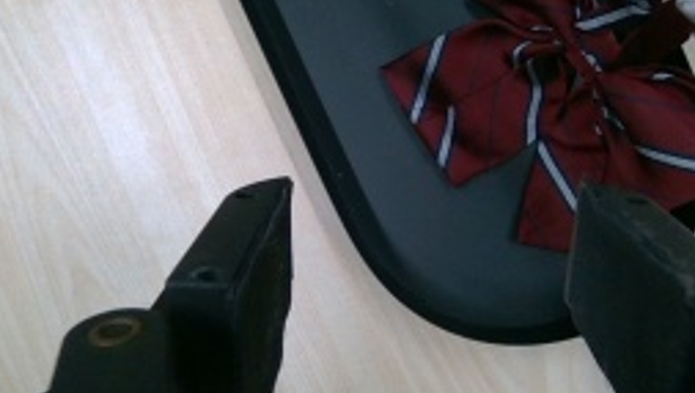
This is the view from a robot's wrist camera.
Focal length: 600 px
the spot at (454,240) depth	26.7 cm.
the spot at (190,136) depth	27.9 cm.
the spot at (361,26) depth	26.9 cm.
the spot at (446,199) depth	26.7 cm.
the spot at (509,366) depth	26.7 cm.
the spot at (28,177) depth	28.5 cm.
